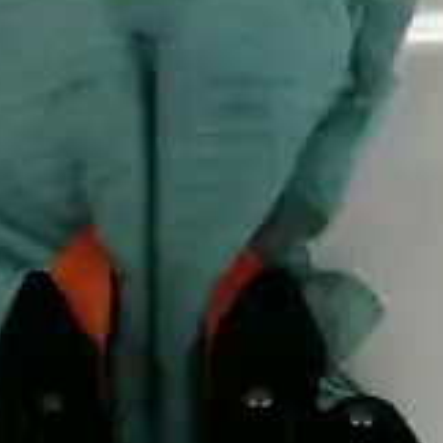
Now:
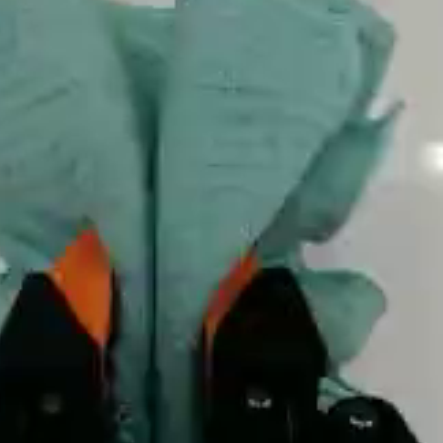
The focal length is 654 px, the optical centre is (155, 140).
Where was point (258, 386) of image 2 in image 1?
on the gripper
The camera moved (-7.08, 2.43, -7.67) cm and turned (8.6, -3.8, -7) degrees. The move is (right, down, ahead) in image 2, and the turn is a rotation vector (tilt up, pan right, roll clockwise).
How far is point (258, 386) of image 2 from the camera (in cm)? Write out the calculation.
Match in image 1: it moves with the camera, so can't triangulate
Depth by eye: about 12.8 cm
